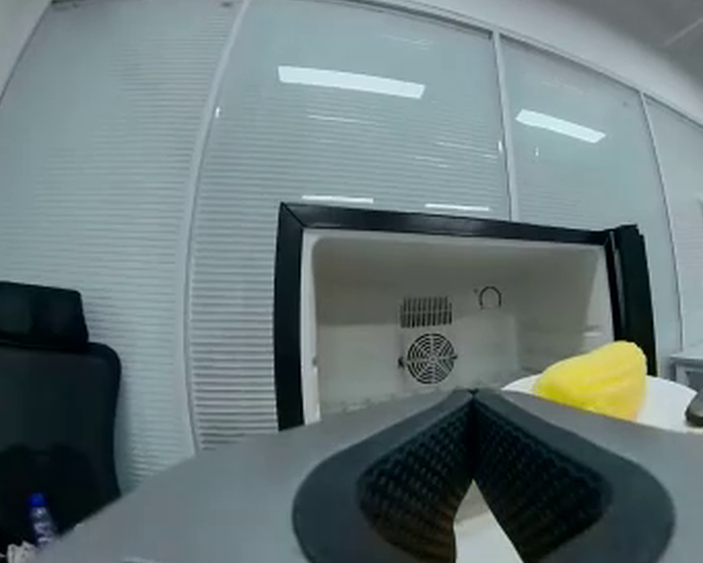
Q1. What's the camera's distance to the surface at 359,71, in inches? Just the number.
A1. 39.3

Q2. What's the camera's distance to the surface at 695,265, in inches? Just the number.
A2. 40.8

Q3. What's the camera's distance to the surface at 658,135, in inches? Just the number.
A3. 42.4

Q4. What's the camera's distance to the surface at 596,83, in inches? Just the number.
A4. 42.2

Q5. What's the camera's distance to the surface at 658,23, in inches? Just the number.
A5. 44.8

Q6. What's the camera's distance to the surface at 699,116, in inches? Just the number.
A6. 44.6

